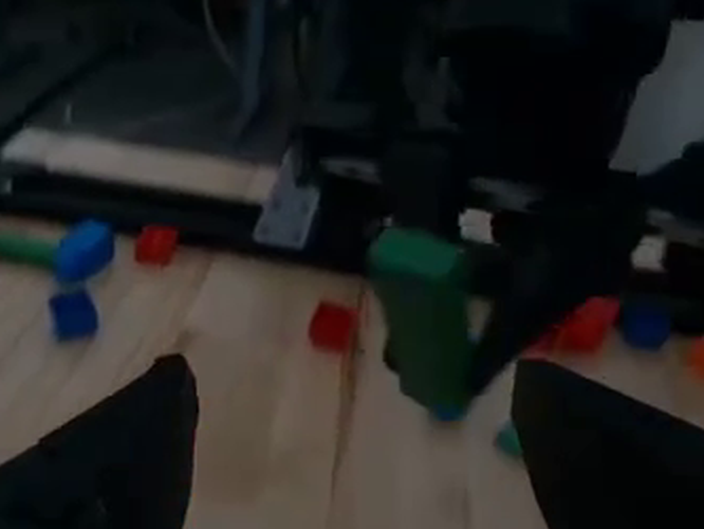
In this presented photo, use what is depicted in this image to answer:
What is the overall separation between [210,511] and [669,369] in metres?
0.413

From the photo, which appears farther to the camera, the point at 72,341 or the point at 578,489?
the point at 72,341

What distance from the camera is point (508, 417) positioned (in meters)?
0.528

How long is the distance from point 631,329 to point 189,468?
59.5 centimetres

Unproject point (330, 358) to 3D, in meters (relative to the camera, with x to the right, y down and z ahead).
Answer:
(-0.018, 0.076, 0.552)

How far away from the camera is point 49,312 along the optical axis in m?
0.547

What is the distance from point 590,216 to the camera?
0.233 metres

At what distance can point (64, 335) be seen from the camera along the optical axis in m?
0.522

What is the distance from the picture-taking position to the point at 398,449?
0.485 metres

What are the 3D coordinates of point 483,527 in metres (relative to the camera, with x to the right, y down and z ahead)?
(0.083, 0.169, 0.442)

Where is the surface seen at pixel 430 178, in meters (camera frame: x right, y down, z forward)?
(0.029, -0.032, 0.259)

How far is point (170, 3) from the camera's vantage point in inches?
140.54

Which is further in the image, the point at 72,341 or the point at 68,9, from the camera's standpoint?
the point at 68,9

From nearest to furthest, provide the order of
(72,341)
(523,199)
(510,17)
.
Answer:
(510,17) → (523,199) → (72,341)

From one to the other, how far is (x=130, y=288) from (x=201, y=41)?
123.00 inches

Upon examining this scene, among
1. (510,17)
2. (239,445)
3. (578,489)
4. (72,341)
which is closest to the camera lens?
(578,489)

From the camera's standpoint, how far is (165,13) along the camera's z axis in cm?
359.5

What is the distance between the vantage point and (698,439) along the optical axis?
0.264 ft

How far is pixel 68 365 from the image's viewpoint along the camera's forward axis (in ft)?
1.650

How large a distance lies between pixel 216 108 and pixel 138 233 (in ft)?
7.392

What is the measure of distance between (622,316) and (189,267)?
399 millimetres

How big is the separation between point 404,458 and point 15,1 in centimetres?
397.3

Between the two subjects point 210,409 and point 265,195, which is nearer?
point 210,409
